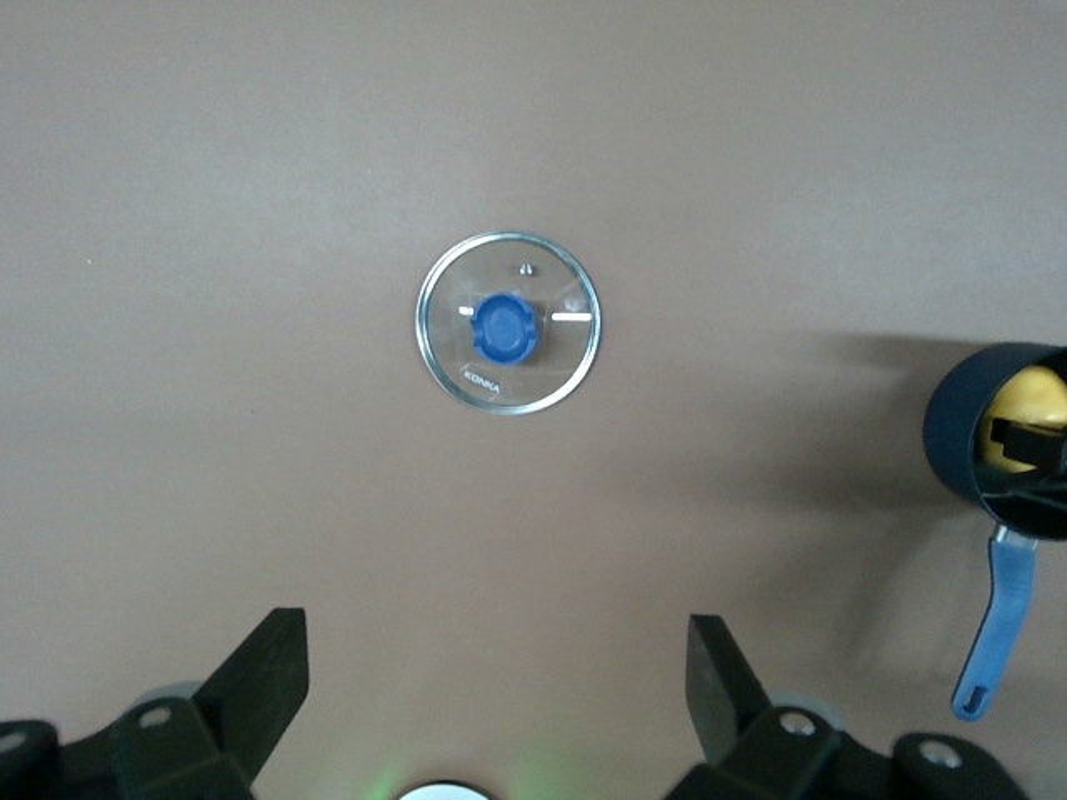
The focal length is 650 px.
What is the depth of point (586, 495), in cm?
64.3
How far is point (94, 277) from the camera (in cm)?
61.6
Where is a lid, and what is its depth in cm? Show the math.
Position in the image: (507, 322)
Endpoints: (417, 323), (599, 323)
Span in the image = 599 - 417 = 182 px
Actual span ≈ 17.2 cm
Depth = focal length × actual span / span in the image = 650 × 17.2 / 182 = 61.4 cm
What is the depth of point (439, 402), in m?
0.630
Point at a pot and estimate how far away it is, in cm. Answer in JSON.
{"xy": [954, 437], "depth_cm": 56.1}
